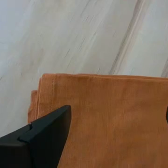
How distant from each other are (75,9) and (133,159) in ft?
0.595

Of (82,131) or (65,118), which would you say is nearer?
(65,118)

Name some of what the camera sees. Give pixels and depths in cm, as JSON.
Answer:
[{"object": "flat orange cloth", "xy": [142, 112], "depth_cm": 15.4}]

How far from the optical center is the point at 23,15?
18.7 centimetres

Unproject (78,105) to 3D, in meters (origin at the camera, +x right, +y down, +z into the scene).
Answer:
(-0.005, 0.022, 0.156)

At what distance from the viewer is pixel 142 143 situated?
0.150 m

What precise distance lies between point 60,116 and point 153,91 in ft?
0.359

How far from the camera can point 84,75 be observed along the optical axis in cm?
16.0

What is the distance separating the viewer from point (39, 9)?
0.614 feet

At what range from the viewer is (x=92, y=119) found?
155 millimetres

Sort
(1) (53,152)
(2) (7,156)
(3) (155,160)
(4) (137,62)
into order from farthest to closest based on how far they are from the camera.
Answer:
(4) (137,62) → (3) (155,160) → (1) (53,152) → (2) (7,156)

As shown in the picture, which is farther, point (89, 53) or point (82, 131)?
point (89, 53)

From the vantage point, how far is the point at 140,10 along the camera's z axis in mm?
178

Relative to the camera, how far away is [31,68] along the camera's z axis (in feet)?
0.585

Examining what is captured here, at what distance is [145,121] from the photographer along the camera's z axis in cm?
15.3

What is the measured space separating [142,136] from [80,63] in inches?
4.12

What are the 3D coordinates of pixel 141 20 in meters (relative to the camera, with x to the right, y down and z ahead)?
(0.070, -0.077, 0.176)

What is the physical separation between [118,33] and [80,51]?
5.0 centimetres
